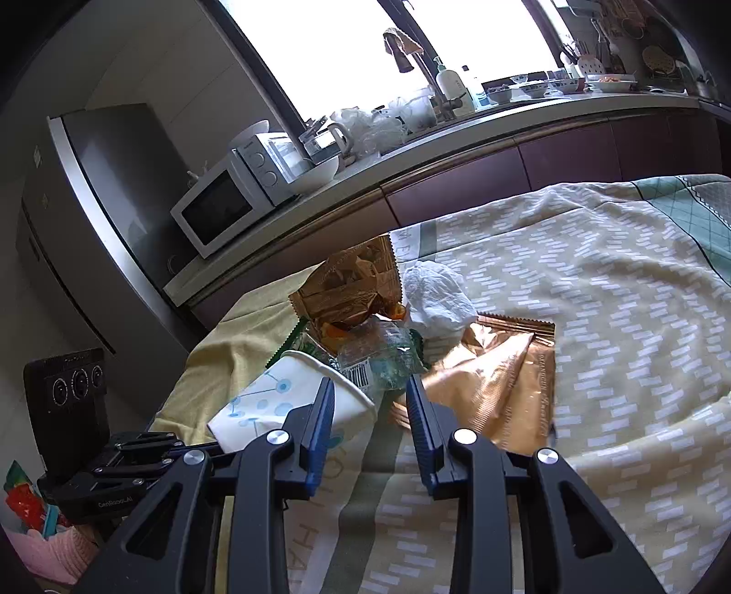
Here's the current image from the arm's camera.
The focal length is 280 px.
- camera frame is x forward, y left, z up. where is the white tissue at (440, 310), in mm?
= (189, -50, 4)
